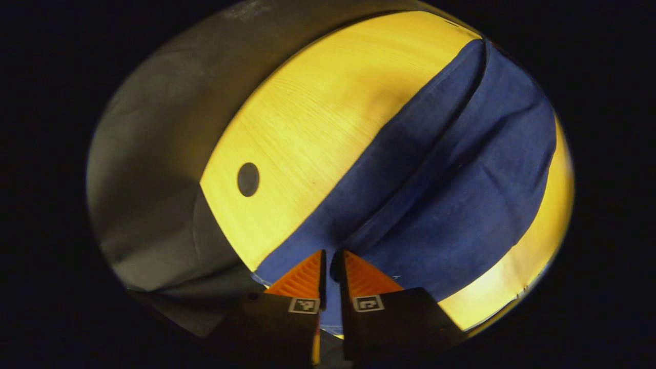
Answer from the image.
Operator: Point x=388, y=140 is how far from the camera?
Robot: 14.6cm
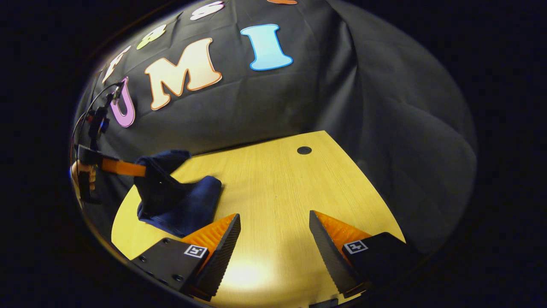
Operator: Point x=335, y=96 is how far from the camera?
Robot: 54.5cm
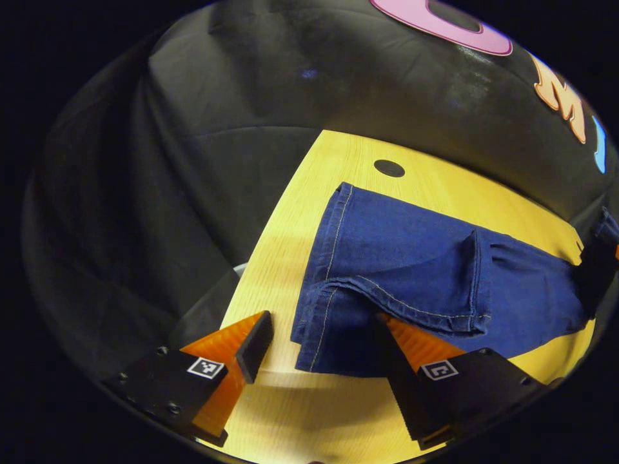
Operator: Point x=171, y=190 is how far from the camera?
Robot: 38.5cm
